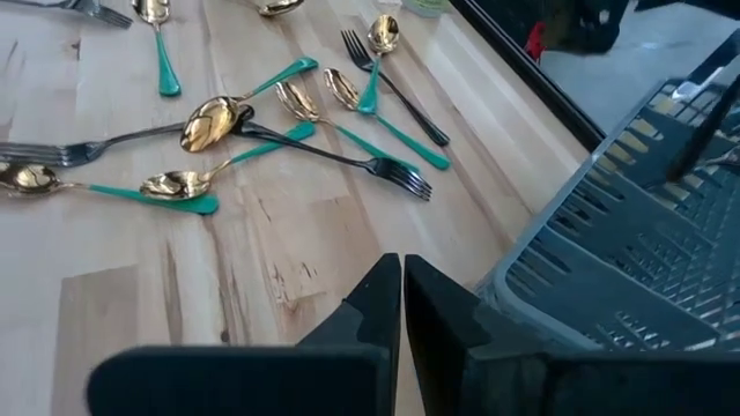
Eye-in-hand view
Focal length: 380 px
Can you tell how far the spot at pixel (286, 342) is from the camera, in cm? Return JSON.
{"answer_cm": 25.6}

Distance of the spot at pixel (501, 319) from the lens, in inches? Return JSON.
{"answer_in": 2.7}

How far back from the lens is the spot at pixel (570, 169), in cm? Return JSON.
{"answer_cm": 43.8}

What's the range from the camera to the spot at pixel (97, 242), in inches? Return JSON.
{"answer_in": 10.7}

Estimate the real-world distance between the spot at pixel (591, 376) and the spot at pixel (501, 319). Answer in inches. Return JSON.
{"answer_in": 1.4}

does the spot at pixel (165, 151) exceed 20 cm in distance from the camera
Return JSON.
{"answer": true}

